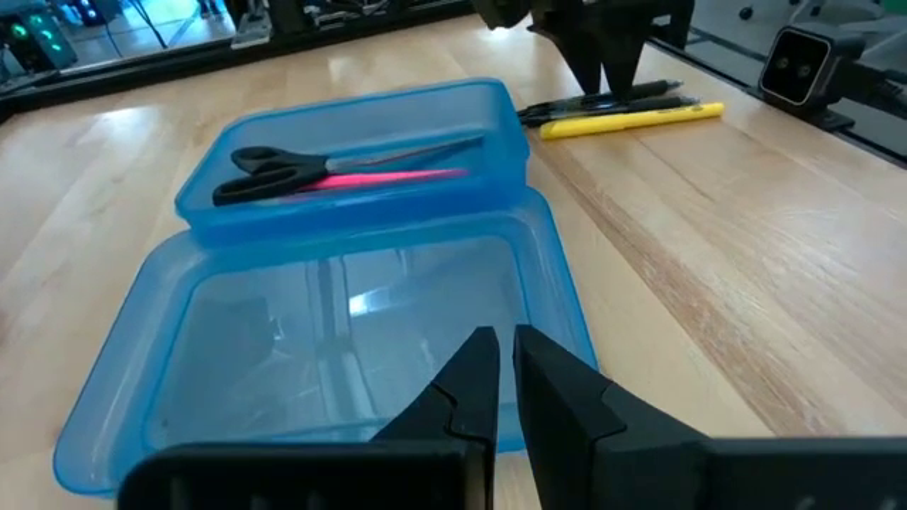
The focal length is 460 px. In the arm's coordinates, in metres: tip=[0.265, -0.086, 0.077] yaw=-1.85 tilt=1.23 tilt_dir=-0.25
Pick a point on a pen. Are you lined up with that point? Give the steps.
Pen: at (564, 128)
Going straight down, the gripper lands at: (511, 492)
Gap right in the image ≈ 0.064 m
Gap up in the image ≈ 0.249 m
Image right, in the arm's axes = (cos(yaw), sin(yaw)) = (cos(-1.85), sin(-1.85)) = (-0.276, -0.961)
Image up, in the arm's axes = (-sin(yaw), cos(yaw)) = (0.961, -0.276)
Move = gap right × image right + gap up × image up = 0.064 × (-0.276, -0.961) + 0.249 × (0.961, -0.276) = (0.222, -0.130) m
Goal = tip + move = (0.265, -0.086) + (0.222, -0.130) = (0.487, -0.216) m
Length of the move = √(0.222² + (-0.130)²) = 0.257 m
Lined up (within 0.02 m)? 0.257 ≥ 0.02, so no
